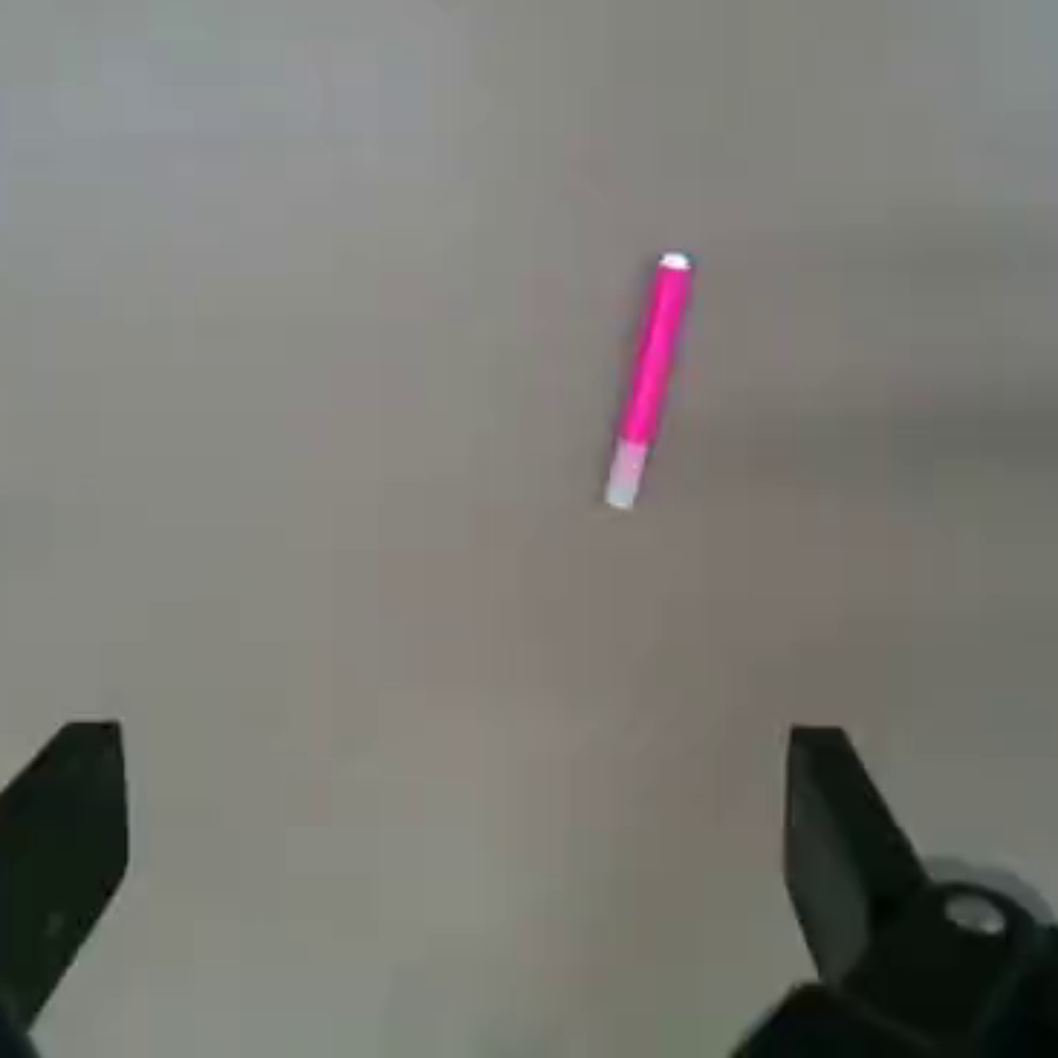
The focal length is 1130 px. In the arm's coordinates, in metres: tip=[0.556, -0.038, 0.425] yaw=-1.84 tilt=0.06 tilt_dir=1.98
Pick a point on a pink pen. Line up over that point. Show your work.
Pink pen: at (643, 414)
Where the gripper would land: (561, 342)
Offset right in the picture ≈ 0.042 m
Offset up in the picture ≈ -0.035 m
Picture right, in the arm's axes = (cos(yaw), sin(yaw)) = (cos(-1.84), sin(-1.84)) = (-0.266, -0.964)
Picture up, in the arm's axes = (-sin(yaw), cos(yaw)) = (0.964, -0.266)
Move = offset right × picture right + offset up × picture up = 0.042 × (-0.266, -0.964) + (-0.035) × (0.964, -0.266) = (-0.045, -0.031) m
New position = tip + move = (0.556, -0.038) + (-0.045, -0.031) = (0.511, -0.069) m
Distance to move = √((-0.045)² + (-0.031)²) = 0.055 m
Lined up before the move (within 0.02 m)? 0.055 ≥ 0.02, so no
